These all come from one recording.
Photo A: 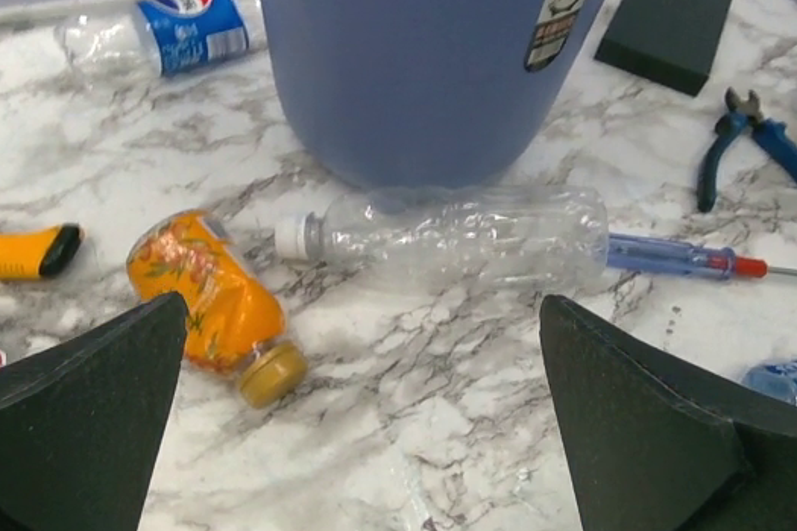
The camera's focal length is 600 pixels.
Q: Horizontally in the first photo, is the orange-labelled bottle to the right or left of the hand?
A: left
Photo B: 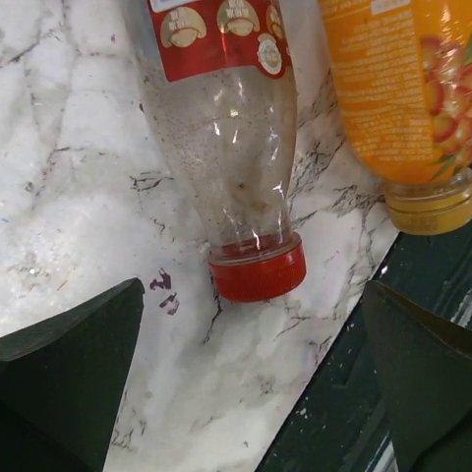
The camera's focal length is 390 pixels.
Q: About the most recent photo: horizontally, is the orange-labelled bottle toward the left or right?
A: right
